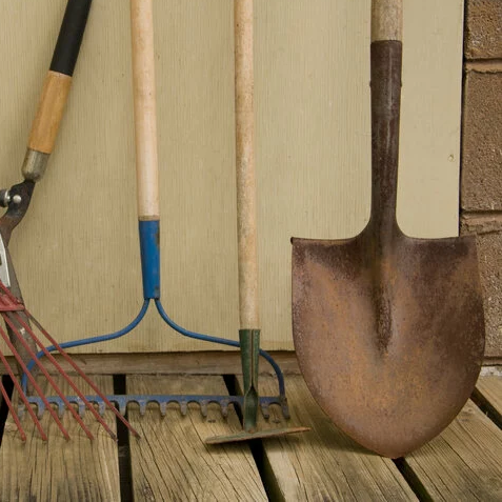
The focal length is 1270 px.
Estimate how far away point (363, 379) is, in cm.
150.6
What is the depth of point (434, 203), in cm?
168.2
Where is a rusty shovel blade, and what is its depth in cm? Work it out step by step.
Pixel: (387, 306)
Edge pixels: (378, 44), (394, 455)
Span in the image = √((394 - 378)² + (455 - 44)²) = 411 px
Real span ≈ 49.0 cm
Distance = focal length × real span / span in the image = 1270 × 49.0 / 411 = 151.4 cm
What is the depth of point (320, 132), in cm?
167.6
